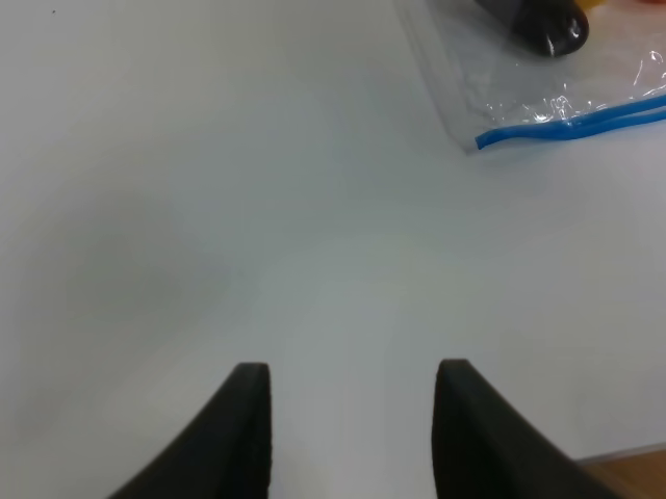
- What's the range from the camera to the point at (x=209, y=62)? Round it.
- 57 centimetres, roughly.
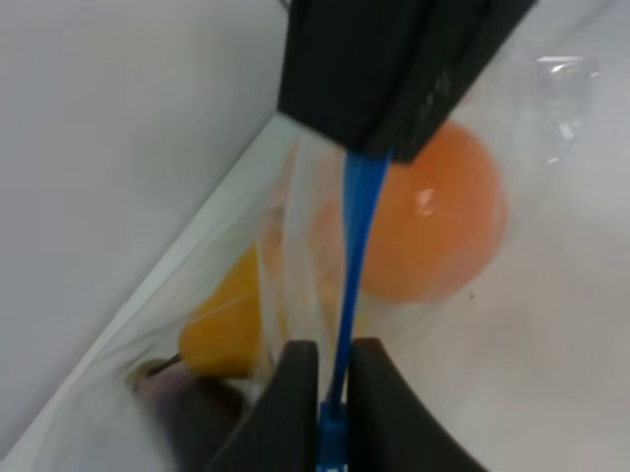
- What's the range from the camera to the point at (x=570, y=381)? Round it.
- 25 centimetres, roughly.
